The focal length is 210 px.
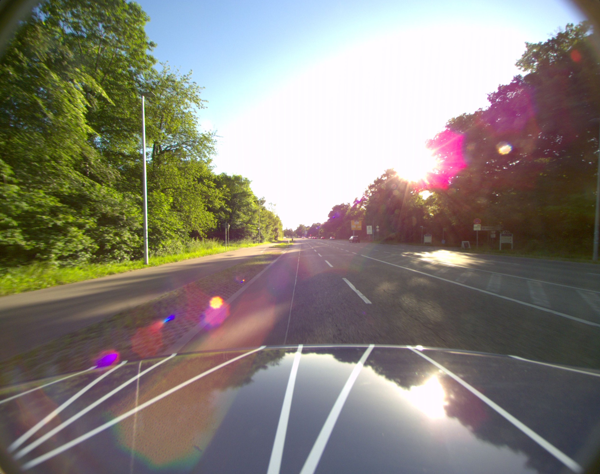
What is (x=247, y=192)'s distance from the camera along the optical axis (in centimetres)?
3731

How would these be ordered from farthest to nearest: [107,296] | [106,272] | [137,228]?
[137,228]
[106,272]
[107,296]

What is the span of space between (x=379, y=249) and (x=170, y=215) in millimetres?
20879

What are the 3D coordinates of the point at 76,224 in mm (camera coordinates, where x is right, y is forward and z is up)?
(-8768, 8241, 578)

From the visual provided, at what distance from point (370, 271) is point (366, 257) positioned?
661cm

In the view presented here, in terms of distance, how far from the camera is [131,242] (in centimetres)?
1069

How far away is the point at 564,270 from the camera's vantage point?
9595mm

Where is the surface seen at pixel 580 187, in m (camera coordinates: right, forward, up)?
(20.62, 15.53, 3.82)

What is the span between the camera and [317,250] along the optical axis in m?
25.7

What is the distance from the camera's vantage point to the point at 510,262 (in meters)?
12.5

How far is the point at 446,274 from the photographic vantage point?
352 inches

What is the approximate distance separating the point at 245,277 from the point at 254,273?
3.36ft

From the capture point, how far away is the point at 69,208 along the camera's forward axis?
956cm

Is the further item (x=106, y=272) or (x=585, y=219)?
(x=585, y=219)

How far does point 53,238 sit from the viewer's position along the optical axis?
771cm

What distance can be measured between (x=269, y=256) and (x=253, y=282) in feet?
32.6

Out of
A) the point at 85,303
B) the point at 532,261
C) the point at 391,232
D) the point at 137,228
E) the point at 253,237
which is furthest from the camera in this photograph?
the point at 391,232

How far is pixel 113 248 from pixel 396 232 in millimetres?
54131

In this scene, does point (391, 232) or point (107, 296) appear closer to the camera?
point (107, 296)

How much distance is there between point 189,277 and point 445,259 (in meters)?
15.3

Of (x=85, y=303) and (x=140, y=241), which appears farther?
(x=140, y=241)

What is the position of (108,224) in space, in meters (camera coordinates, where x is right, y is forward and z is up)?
(-9.33, 10.21, 0.74)

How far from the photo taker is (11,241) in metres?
6.62
